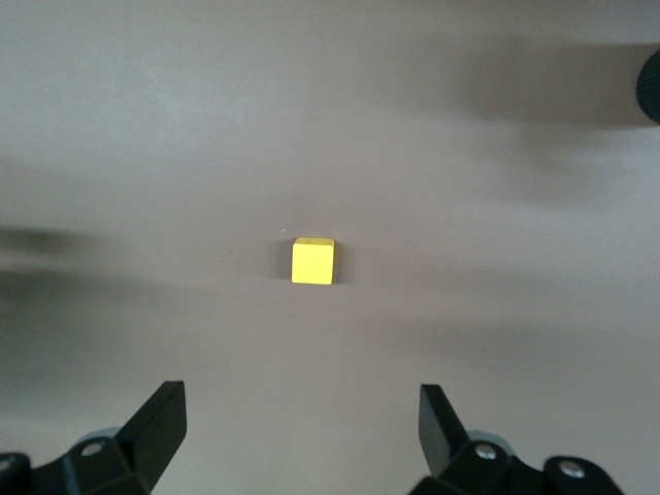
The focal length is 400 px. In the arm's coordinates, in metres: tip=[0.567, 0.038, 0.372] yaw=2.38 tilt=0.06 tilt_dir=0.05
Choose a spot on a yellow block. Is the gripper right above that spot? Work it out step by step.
Yellow block: pixel (312, 260)
Spot straight below the gripper: (332, 255)
Offset right in the picture ≈ -0.024 m
Offset up in the picture ≈ -0.006 m
Picture right, in the arm's axes = (cos(yaw), sin(yaw)) = (cos(2.38), sin(2.38)) = (-0.724, 0.690)
Picture up, in the arm's axes = (-sin(yaw), cos(yaw)) = (-0.690, -0.724)
Move = offset right × picture right + offset up × picture up = -0.024 × (-0.724, 0.690) + (-0.006) × (-0.690, -0.724) = (0.022, -0.012) m
Goal = tip + move = (0.567, 0.038) + (0.022, -0.012) = (0.589, 0.026) m
Length of the move = √(0.022² + (-0.012)²) = 0.025 m
Lined up (within 0.02 m)? 0.025 ≥ 0.02, so no
